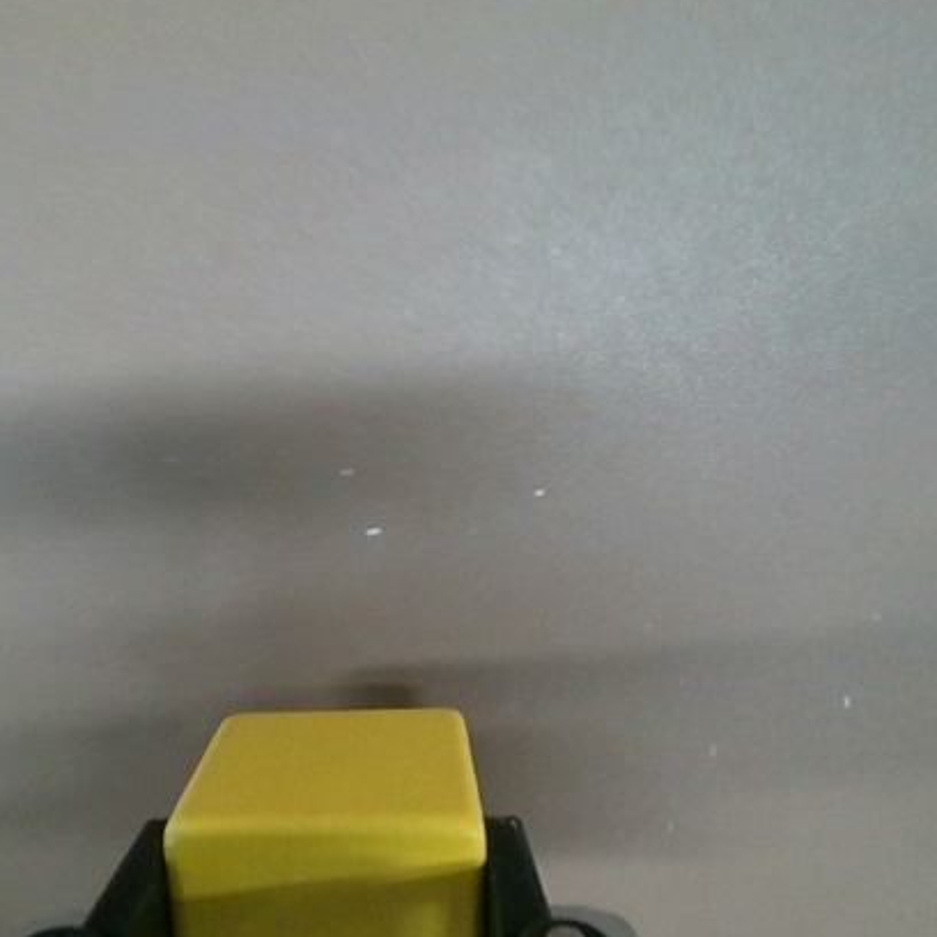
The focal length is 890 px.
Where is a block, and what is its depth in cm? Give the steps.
Pixel: (327, 846)
Opposite edges: (173, 897), (481, 897)
Size in pixels = 481 − 173 = 308 px
True size ≈ 4.7 cm
Depth = focal length × true size ÷ size in pixels = 890 × 4.7 ÷ 308 = 13.6 cm
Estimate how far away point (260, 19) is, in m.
0.180
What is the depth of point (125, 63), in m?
0.183
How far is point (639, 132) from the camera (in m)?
0.181
